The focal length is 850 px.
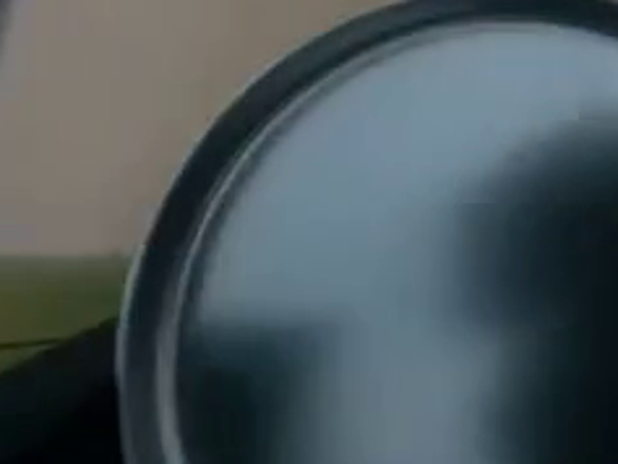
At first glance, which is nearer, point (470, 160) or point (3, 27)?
point (470, 160)

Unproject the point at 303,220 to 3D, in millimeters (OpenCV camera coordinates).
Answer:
(0, -1, 75)

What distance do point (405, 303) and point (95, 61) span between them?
0.148 metres

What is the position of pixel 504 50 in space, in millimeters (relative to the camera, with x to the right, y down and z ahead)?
(17, -16, 72)

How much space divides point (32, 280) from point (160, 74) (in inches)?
2.53

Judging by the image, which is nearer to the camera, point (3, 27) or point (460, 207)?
point (460, 207)

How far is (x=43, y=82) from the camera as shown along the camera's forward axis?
207 mm

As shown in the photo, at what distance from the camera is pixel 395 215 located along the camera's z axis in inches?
2.87

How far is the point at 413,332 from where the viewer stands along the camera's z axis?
0.072 metres

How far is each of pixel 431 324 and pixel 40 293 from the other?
0.091m

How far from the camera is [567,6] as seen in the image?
0.070 meters

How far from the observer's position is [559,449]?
68mm

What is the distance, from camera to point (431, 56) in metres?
0.073

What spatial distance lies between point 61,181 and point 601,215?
157 mm

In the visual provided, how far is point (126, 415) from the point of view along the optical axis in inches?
2.98

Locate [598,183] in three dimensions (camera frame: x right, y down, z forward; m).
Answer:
(0.025, -0.004, 0.069)

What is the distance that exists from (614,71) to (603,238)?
1.5cm

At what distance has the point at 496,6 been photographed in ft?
0.235

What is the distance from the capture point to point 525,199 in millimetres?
70
